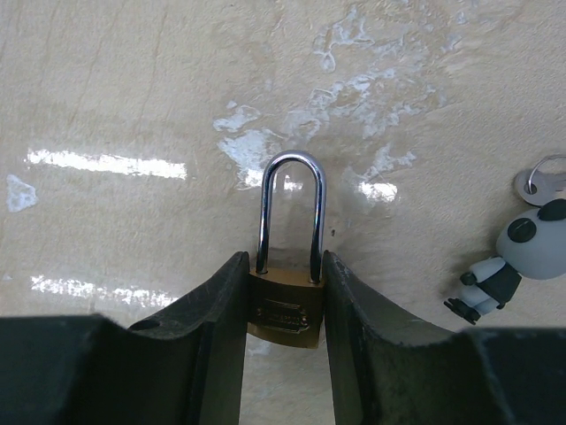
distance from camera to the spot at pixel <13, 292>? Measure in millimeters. That's 168 mm.
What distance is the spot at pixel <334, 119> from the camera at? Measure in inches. About 5.7 in.
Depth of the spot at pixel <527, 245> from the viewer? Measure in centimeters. Roughly 12.6 cm.
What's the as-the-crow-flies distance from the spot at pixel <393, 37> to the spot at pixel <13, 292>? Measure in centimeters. Straight line: 20.9 cm.
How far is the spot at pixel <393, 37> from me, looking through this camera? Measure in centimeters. Maybe 13.9 cm.
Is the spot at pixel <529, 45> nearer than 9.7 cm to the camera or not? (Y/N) N
